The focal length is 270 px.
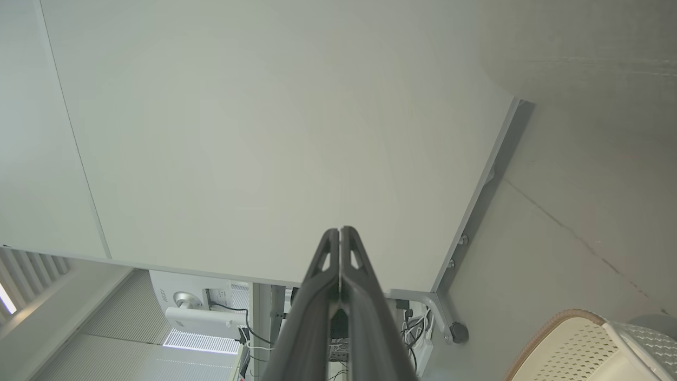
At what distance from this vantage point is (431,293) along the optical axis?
92.6cm

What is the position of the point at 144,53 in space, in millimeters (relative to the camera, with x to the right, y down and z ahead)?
(-427, -302, 568)

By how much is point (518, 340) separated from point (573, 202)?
0.350 meters

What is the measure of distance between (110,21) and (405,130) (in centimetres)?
70.4

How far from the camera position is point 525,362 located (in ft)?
1.330

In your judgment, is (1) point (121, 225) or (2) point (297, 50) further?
(1) point (121, 225)

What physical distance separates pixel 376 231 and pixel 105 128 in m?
0.771

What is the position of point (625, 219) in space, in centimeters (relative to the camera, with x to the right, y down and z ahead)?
(47.7, 4.8, 42.3)

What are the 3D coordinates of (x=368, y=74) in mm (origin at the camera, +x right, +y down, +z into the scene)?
(70, -274, 625)

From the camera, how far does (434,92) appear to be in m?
0.647

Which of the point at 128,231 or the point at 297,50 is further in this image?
the point at 128,231

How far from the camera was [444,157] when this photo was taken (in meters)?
0.720

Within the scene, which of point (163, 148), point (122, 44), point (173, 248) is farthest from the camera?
point (173, 248)

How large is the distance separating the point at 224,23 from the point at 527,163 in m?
0.784

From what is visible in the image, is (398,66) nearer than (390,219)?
Yes

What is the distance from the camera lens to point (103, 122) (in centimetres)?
63.4

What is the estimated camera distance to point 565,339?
379 mm

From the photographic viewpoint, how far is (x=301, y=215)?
78.4 cm

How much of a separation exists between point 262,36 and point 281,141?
240mm

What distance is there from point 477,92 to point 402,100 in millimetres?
184

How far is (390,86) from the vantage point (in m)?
0.638

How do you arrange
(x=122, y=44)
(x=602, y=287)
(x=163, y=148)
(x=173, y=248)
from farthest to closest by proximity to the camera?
(x=173, y=248) > (x=163, y=148) > (x=122, y=44) > (x=602, y=287)

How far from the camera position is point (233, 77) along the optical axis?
61.2 cm
